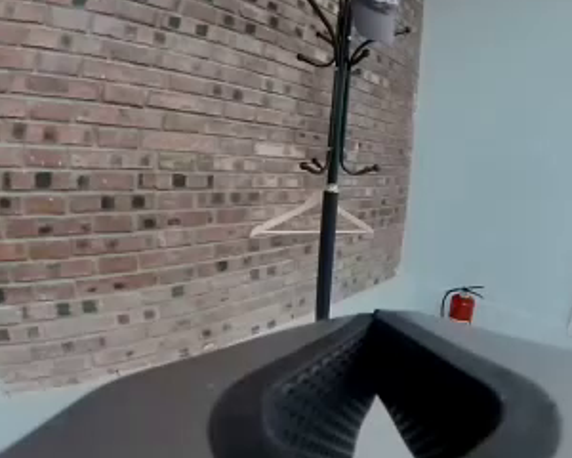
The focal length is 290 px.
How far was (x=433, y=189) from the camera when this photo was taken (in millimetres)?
1556

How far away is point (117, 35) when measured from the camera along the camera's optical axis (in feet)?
2.232

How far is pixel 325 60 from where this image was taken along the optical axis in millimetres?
1088

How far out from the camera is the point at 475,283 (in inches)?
55.92

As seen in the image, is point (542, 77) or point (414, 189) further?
point (414, 189)

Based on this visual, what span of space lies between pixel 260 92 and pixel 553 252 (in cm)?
154.8

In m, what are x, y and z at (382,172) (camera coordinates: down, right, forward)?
(-0.303, 0.520, 1.496)

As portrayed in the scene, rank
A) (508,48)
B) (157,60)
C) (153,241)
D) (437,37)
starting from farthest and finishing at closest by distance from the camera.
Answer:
1. (437,37)
2. (508,48)
3. (153,241)
4. (157,60)

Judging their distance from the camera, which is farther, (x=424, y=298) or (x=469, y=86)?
(x=424, y=298)

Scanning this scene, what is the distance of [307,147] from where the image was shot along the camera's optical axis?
116.3cm

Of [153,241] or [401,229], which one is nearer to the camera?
[153,241]

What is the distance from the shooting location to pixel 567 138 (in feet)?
2.931

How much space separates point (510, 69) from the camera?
3.446 ft

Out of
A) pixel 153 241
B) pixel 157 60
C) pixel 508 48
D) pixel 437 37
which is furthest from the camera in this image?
pixel 437 37

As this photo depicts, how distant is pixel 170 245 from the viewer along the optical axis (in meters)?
0.948

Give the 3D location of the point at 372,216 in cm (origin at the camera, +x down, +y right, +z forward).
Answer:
(-5.9, 46.5, 152.5)

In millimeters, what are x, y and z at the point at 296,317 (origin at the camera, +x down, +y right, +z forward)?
(407, 39, 1353)

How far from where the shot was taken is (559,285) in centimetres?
103.7

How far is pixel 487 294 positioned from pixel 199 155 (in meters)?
1.581

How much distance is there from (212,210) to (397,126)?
1.132 metres

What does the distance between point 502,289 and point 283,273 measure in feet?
3.841

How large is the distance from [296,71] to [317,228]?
26.53 inches

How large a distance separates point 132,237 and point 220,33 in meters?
0.688
